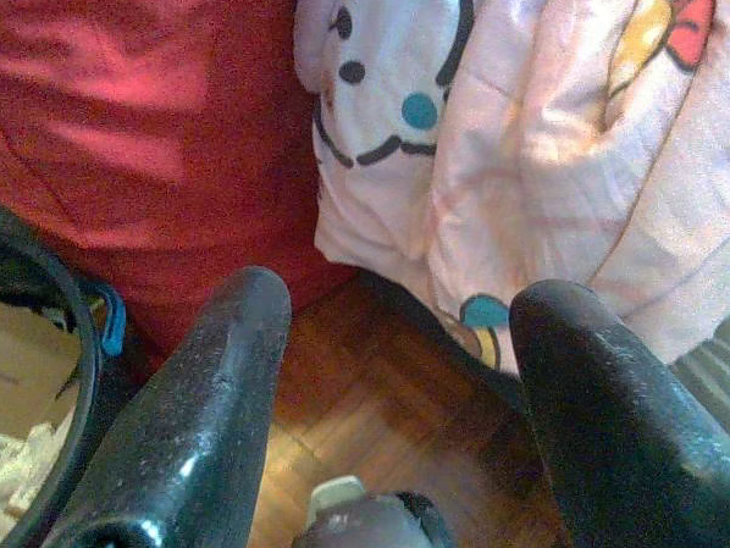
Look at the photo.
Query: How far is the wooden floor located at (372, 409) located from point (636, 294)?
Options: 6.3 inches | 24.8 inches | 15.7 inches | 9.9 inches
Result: 15.7 inches
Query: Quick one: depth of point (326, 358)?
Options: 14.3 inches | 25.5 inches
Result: 25.5 inches
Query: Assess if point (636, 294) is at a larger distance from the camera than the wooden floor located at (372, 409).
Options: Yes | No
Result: No
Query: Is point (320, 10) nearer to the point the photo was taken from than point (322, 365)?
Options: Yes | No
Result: Yes
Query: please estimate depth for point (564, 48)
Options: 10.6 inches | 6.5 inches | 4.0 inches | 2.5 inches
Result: 10.6 inches
